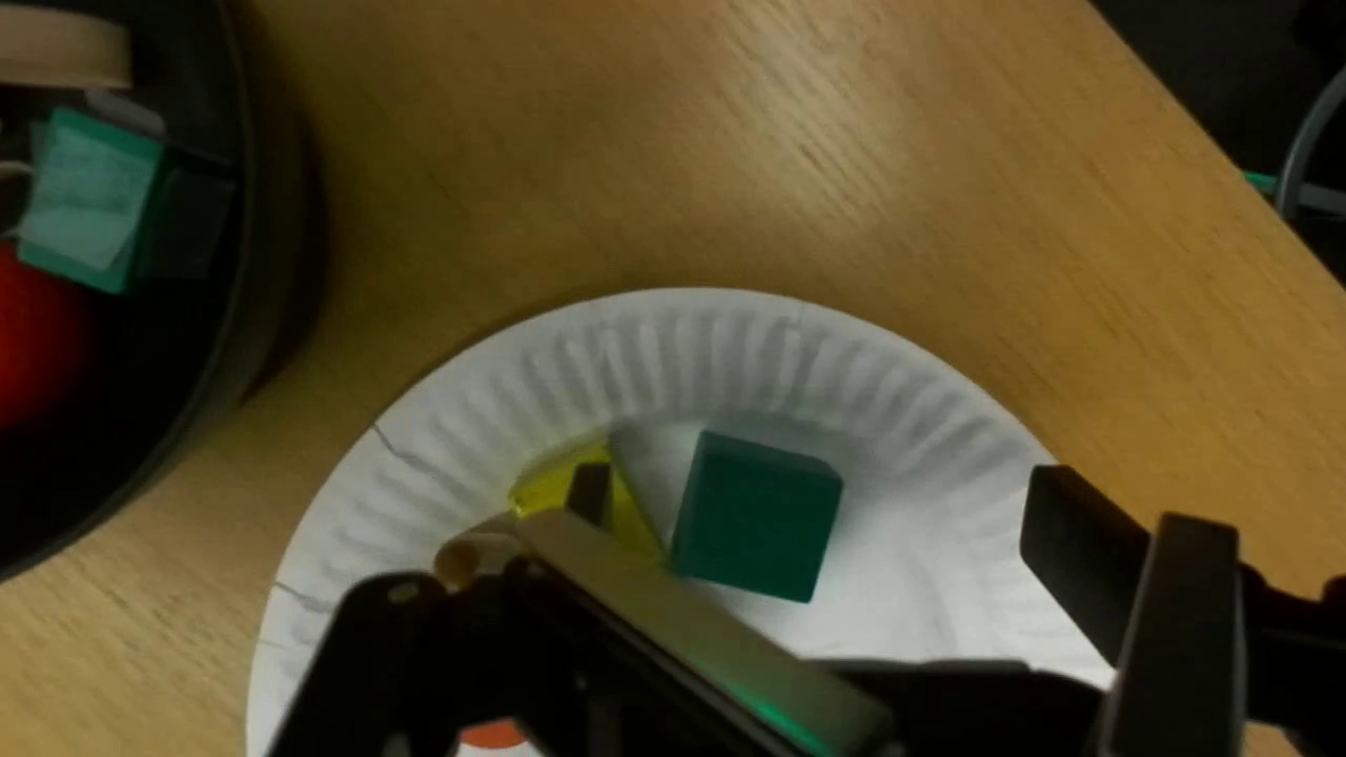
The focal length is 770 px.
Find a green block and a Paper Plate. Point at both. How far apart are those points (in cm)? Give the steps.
Green block: pixel (763, 492), depth: about 18.2 cm
Paper Plate: pixel (643, 366), depth: about 19.9 cm
Offset in the image plane: about 4.2 cm
Depth offset = 19.9 - 18.2 = 1.7 cm
Distance = sqrt(offset in the image plane^2 + depth offset^2) = sqrt(4.2^2 + 1.7^2) = 4.5 cm
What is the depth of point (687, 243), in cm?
20.3
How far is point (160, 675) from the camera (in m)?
0.209
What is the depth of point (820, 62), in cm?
20.0
